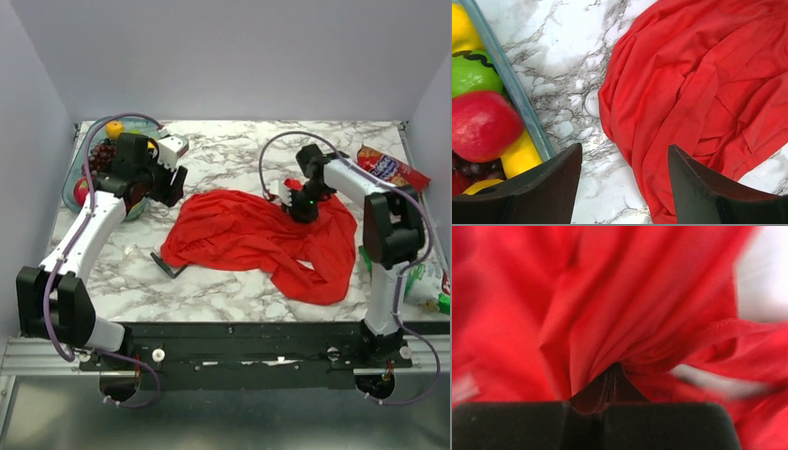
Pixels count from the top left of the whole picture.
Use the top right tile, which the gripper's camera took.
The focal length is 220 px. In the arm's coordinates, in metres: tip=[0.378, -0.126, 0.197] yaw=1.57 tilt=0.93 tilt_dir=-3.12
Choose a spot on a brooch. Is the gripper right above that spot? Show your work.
Brooch: pixel (591, 103)
Spot straight below the gripper: (633, 140)
Gap right in the picture: about -0.063 m
Gap up in the picture: about 0.054 m
Picture right, in the arm's axes = (cos(yaw), sin(yaw)) = (cos(1.57), sin(1.57)) = (0.001, 1.000)
Picture up, in the arm's axes = (-sin(yaw), cos(yaw)) = (-1.000, 0.001)
Move = gap right * picture right + gap up * picture up = -0.063 * (0.001, 1.000) + 0.054 * (-1.000, 0.001) = (-0.054, -0.063) m
Goal = tip + move = (0.378, -0.126) + (-0.054, -0.063) = (0.324, -0.189) m
Distance to move = sqrt((-0.054)^2 + (-0.063)^2) = 0.083 m
Lined up (within 0.02 m)? 0.083 >= 0.02, so no
